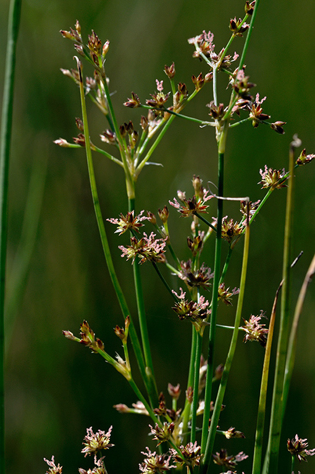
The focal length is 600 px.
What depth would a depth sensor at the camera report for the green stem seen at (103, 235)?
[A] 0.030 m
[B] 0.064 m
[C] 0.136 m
[C] 0.136 m
